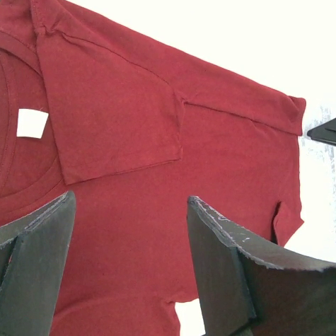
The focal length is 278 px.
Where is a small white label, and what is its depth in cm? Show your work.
Pixel: (31, 123)
Edge pixels: (31, 136), (33, 109)
Size in pixels = √((33 − 31)² + (136 − 109)²) = 27 px
Physical size ≈ 3.0 cm
Distance from the camera = focal length × physical size / size in pixels = 278 × 3.0 / 27 = 30.9 cm
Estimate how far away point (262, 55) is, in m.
0.579
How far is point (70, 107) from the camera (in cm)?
33.2
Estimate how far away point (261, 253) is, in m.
0.074
